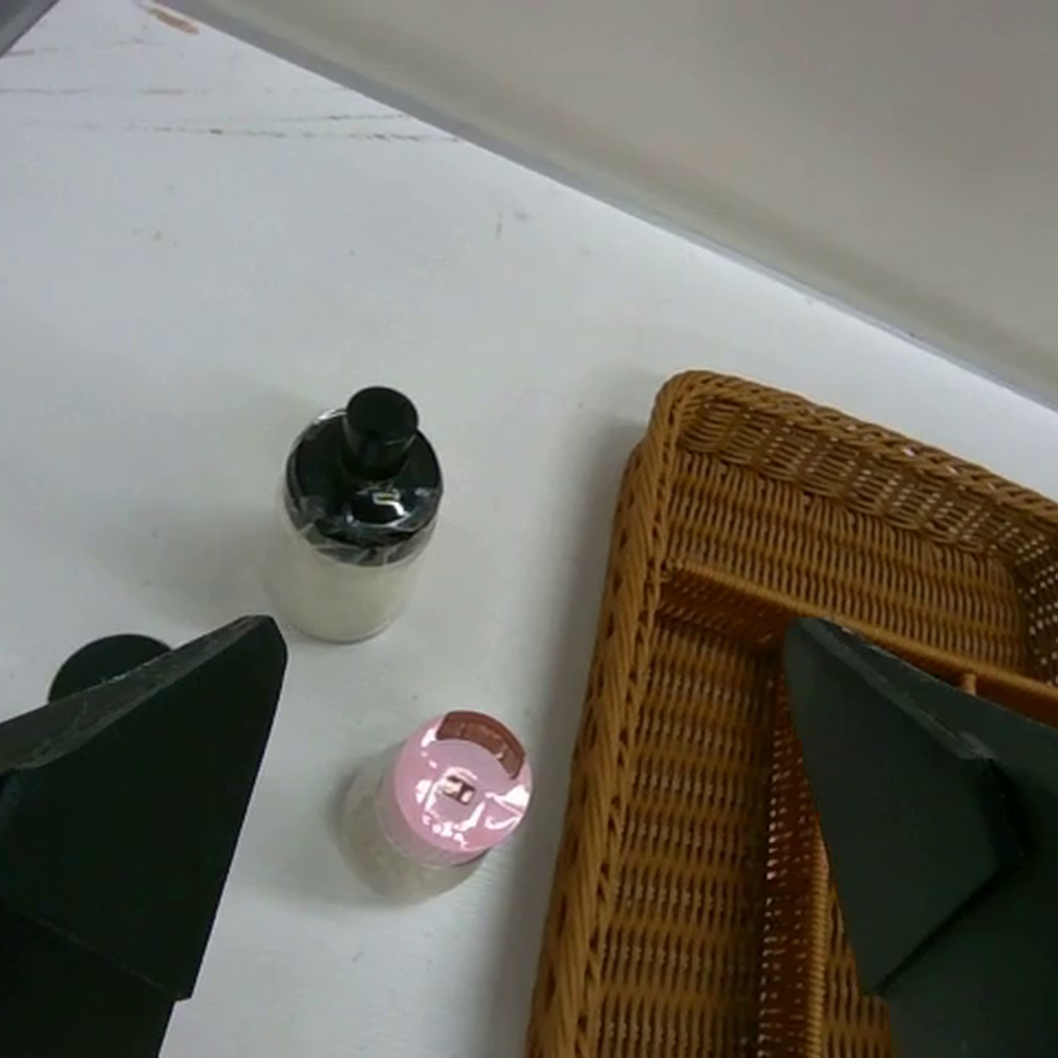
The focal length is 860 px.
the small black-capped bottle camera range:
0.31m
the pink-capped jar vs the wicker tray nearer:
the pink-capped jar
width of the small black-capped bottle:
0.06m
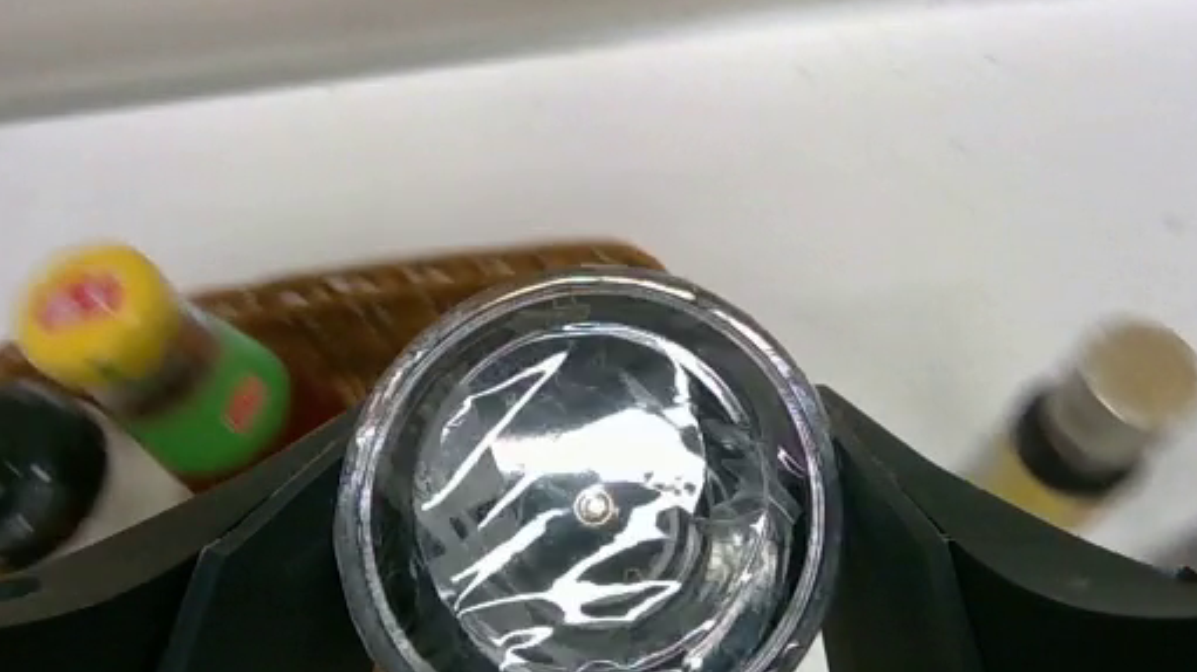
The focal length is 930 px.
the glossy-lidded jar at (589, 511) camera range:
0.12m
width of the gold-yellow cap:
0.03m
